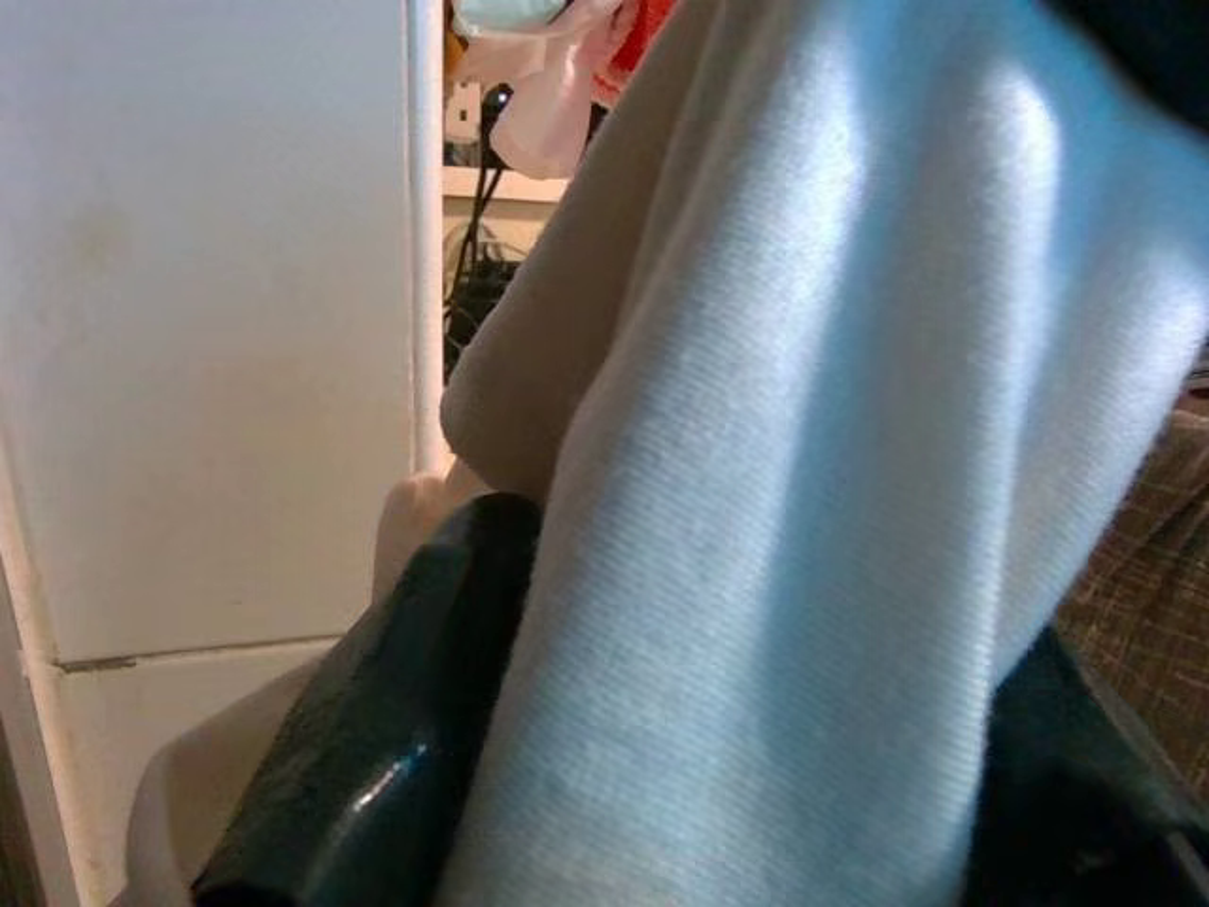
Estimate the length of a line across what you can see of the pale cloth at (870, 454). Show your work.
Physical span ≈ 7.2 cm
Edge pixels: (453, 450), (1141, 458)
Apparent span = √((1141 - 453)² + (458 - 450)²) = 688 px
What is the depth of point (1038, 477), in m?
0.061
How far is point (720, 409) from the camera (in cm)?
5.5
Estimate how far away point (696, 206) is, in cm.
6.0
